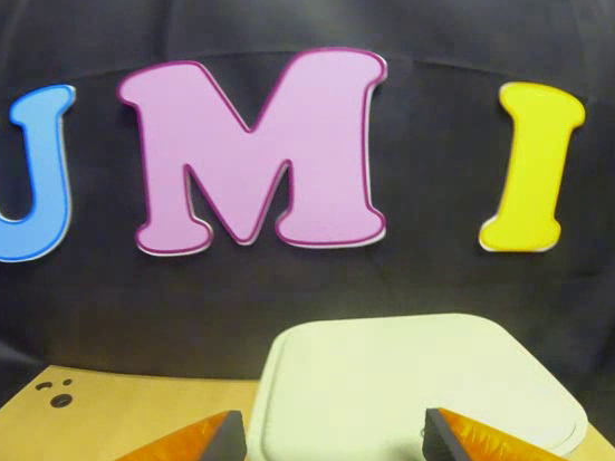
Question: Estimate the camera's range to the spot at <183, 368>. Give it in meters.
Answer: 0.615 m.

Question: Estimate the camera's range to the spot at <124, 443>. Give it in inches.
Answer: 17.3 in.

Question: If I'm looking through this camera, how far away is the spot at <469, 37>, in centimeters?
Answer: 38.6 cm.

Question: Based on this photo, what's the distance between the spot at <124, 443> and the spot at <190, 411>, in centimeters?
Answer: 14.8 cm.

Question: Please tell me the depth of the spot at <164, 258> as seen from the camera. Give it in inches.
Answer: 19.6 in.

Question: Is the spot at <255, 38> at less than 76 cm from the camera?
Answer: Yes.

